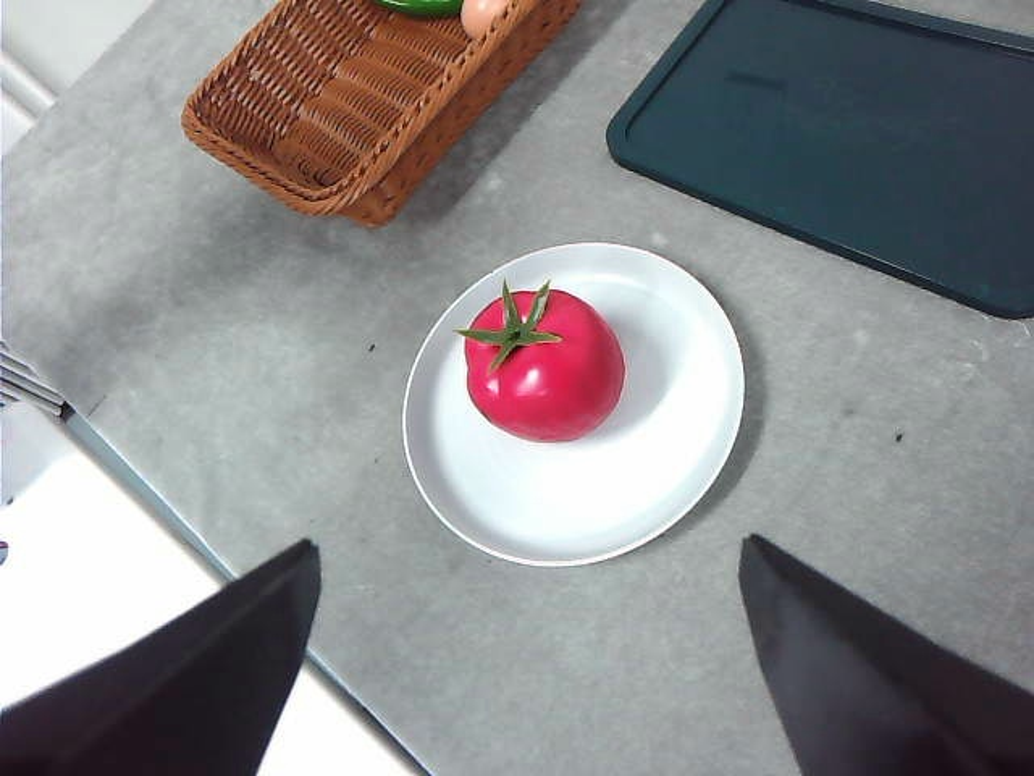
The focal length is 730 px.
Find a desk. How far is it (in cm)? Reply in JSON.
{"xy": [212, 322], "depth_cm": 51.3}
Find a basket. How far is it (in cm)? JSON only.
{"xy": [362, 99], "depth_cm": 55.4}
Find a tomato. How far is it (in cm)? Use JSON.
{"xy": [543, 366], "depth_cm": 34.2}
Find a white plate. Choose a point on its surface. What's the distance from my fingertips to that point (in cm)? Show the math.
Where the fingertips would meet: pixel (535, 561), depth ~ 12.3 cm
White plate: pixel (647, 469), depth ~ 37.0 cm
Ahead = object depth - fingertip depth = 37.0 - 12.3 = 24.7 cm
Right of the fingertips ~ 5.9 cm
Down from the fingertips ~ 1.3 cm
Total distance = sqrt(ahead**2 + right**2 + down**2) = sqrt(24.7**2 + 5.9**2 + 1.3**2) = 25.4 cm
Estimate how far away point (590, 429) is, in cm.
37.0
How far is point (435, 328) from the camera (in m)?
0.43
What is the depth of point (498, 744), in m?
0.34
